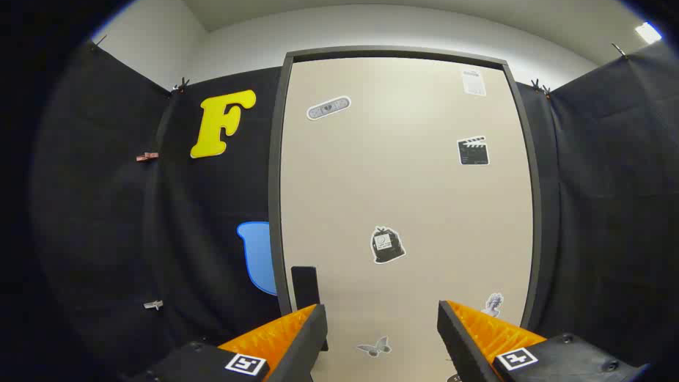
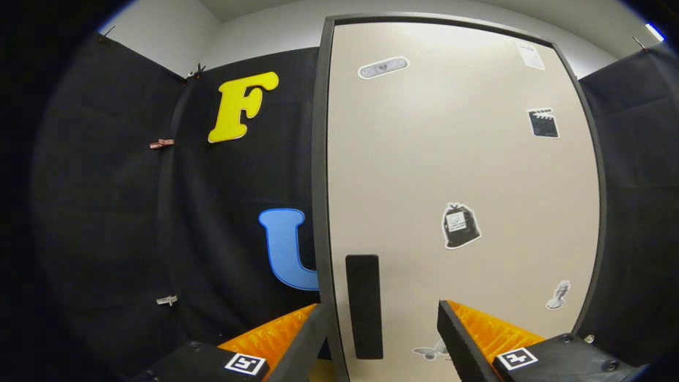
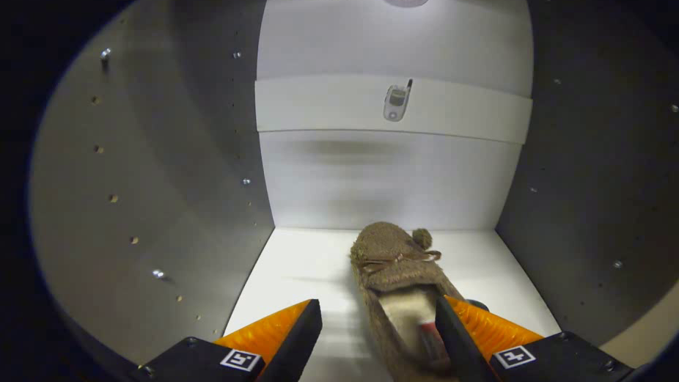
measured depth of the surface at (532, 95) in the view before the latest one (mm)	200
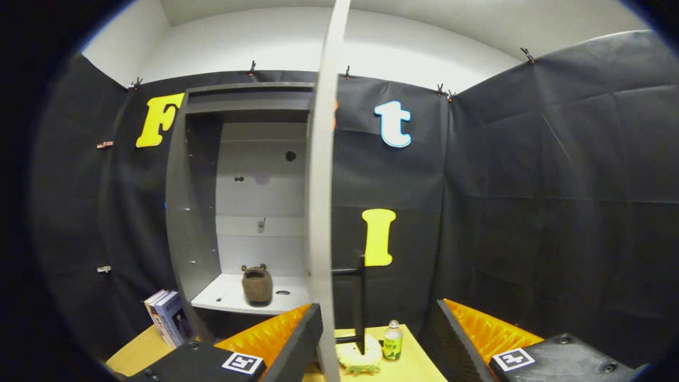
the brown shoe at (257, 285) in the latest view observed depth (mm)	527
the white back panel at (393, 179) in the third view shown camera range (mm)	285
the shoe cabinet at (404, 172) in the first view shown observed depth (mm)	283
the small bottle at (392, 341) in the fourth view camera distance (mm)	607
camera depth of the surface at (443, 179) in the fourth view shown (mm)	1133
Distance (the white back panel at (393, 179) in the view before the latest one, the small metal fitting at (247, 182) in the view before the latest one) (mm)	173
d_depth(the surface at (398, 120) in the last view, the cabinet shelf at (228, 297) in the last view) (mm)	579
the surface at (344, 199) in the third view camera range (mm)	308
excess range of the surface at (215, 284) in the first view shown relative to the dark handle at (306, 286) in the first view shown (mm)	458
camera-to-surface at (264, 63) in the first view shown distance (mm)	886
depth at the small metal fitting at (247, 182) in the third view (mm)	263
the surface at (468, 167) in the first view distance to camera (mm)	272
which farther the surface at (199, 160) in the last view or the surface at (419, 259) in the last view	surface at (419, 259) in the last view
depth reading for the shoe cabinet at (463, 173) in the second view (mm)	214
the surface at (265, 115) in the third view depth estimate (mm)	263
